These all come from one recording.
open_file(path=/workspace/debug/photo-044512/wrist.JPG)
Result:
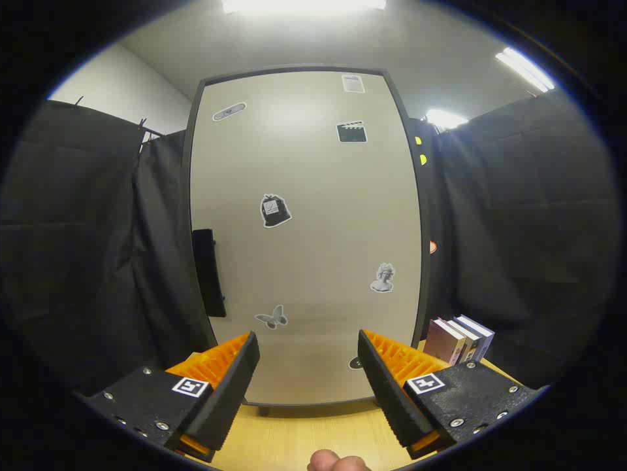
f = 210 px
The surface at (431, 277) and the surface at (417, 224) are eighty centimetres apart.
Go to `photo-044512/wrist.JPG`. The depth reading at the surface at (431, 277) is eighty-seven centimetres.
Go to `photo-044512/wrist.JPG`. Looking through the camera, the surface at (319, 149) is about twenty-three centimetres away.
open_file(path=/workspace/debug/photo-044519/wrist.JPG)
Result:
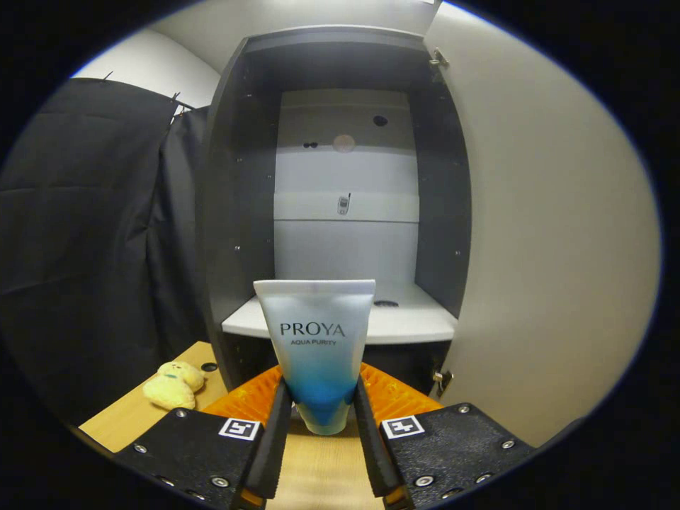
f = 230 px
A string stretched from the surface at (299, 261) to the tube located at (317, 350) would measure forty-six centimetres.
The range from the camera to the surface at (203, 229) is twenty-five centimetres.
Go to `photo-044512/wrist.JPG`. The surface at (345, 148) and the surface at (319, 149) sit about three centimetres from each other.
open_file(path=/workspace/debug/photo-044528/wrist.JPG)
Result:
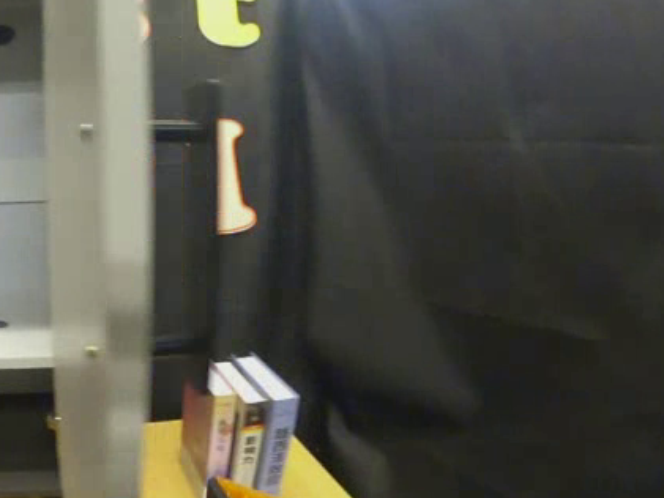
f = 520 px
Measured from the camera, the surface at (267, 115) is one hundred eighteen centimetres away.
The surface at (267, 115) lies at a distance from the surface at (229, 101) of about ten centimetres.
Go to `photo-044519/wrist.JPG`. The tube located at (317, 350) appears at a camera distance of nine centimetres.
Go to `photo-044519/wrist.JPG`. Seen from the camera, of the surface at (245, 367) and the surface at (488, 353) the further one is the surface at (245, 367).
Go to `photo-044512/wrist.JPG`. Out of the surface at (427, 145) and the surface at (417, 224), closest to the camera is the surface at (417, 224).
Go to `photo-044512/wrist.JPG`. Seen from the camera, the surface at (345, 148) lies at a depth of twenty-three centimetres.
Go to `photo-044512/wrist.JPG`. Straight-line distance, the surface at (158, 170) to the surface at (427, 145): one hundred forty-nine centimetres.
